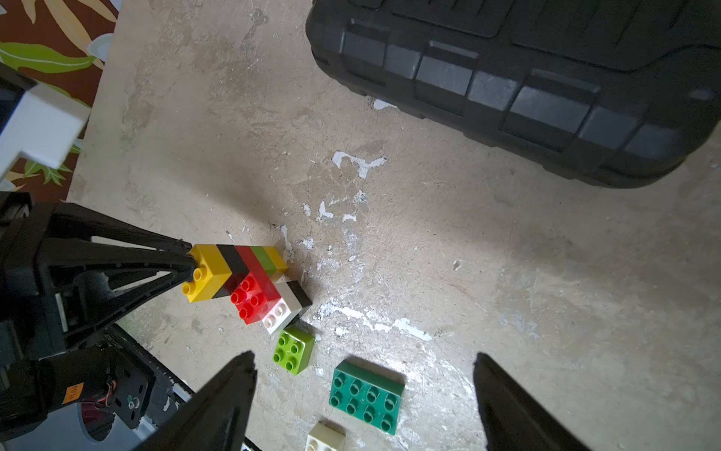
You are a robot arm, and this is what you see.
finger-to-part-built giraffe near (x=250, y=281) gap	16 cm.
